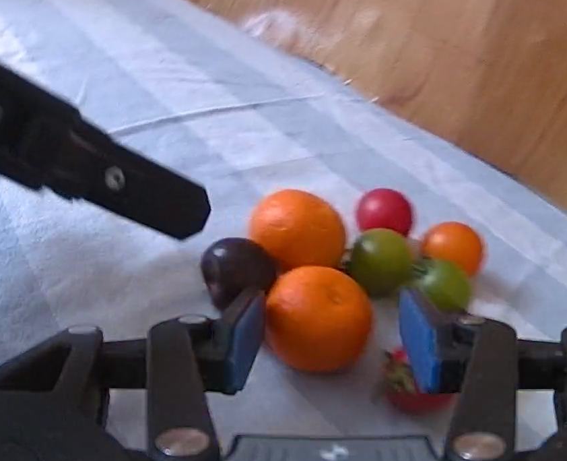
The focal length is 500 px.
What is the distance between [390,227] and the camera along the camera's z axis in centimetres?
23.4

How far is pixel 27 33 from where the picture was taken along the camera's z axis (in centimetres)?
35.1

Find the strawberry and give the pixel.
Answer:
(405,387)

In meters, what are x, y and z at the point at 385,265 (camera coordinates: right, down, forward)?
(0.042, 0.015, 0.205)

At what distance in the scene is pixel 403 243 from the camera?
211 mm

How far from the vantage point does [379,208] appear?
0.237 meters

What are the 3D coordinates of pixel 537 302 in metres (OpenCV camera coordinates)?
(0.133, 0.041, 0.241)

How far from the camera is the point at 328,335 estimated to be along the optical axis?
15.7cm

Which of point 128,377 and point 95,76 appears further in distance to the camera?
point 95,76

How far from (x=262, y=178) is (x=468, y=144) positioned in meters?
0.225

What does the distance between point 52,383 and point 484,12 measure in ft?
1.343

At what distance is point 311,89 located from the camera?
413 mm

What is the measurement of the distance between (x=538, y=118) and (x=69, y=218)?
348 mm

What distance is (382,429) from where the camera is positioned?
0.159 m

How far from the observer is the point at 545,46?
0.339 metres

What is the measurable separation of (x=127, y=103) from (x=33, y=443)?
0.898 ft

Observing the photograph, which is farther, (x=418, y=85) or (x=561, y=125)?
(x=418, y=85)

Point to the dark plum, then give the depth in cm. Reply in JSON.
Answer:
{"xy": [235, 269], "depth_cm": 17.7}

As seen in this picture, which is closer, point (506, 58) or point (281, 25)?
point (506, 58)
